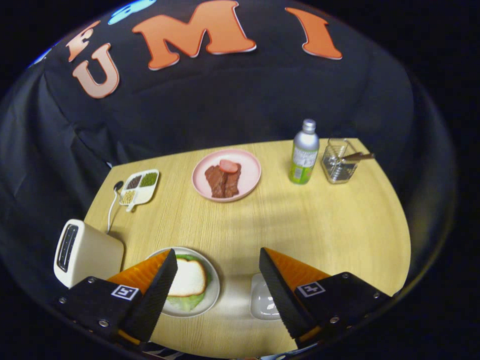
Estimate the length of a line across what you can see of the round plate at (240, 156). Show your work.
Real span ≈ 21.4 cm
Opposite edges: (192, 175), (260, 175)
Span in pixels = 260 - 192 = 68 px
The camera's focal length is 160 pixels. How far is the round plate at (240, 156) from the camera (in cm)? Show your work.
Distance = focal length · real span / span in pixels = 160 · 21.4 / 68 = 50.4 cm
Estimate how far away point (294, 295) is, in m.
0.064
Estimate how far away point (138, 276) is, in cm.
8.9
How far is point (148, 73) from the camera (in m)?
0.431
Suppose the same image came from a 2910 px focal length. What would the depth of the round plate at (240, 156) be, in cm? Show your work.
Distance = focal length · real span / span in pixels = 2910 · 21.4 / 68 = 915.8 cm
